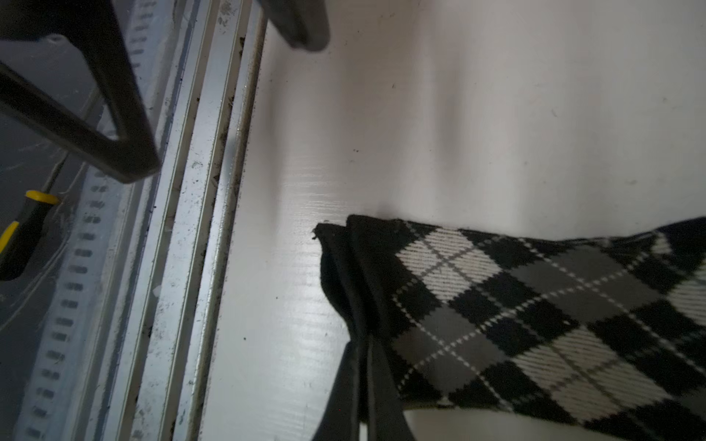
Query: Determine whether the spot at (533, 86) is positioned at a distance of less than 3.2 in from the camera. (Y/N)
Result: N
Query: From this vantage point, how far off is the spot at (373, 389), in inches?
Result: Roughly 2.7 in
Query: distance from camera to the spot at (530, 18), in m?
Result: Roughly 0.150 m
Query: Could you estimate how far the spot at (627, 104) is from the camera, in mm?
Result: Roughly 131 mm
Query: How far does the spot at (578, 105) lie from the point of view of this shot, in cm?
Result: Roughly 13.5 cm
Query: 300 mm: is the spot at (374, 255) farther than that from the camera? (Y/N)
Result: N
